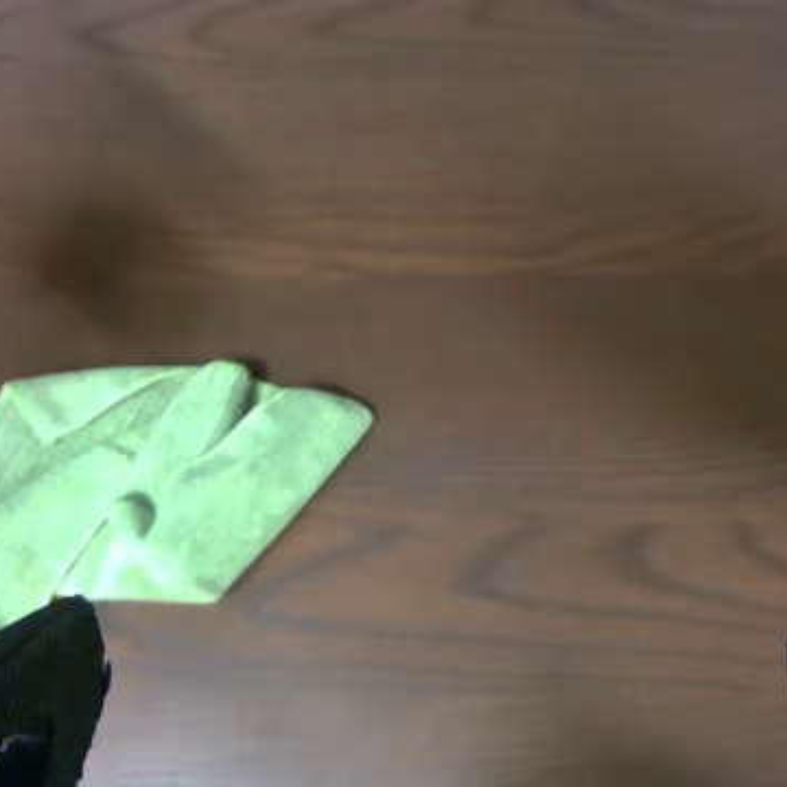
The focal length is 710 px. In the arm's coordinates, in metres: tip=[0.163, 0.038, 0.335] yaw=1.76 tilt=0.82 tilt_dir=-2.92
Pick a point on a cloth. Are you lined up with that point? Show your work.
Cloth: pixel (127, 479)
Where the gripper would land, going straight down: (456, 677)
Error right in the picture: about -0.202 m
Error up in the picture: about 0.111 m
Picture right, in the arm's axes = (cos(yaw), sin(yaw)) = (cos(1.76), sin(1.76)) = (-0.188, 0.982)
Picture up, in the arm's axes = (-sin(yaw), cos(yaw)) = (-0.982, -0.188)
Move = error right * picture right + error up * picture up = -0.202 * (-0.188, 0.982) + 0.111 * (-0.982, -0.188) = (-0.071, -0.219) m
New position = tip + move = (0.163, 0.038) + (-0.071, -0.219) = (0.092, -0.181) m
Length of the move = sqrt((-0.071)^2 + (-0.219)^2) = 0.230 m
Lined up (within 0.02 m)? 0.230 >= 0.02, so no
